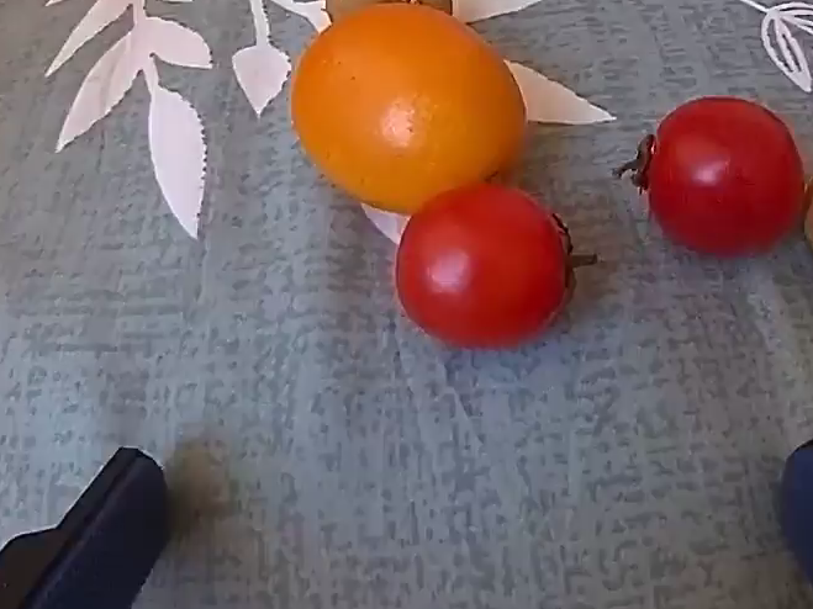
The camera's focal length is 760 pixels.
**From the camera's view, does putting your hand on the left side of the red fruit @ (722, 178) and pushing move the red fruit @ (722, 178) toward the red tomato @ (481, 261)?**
no

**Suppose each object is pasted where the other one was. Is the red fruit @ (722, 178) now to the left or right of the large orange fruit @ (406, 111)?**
left

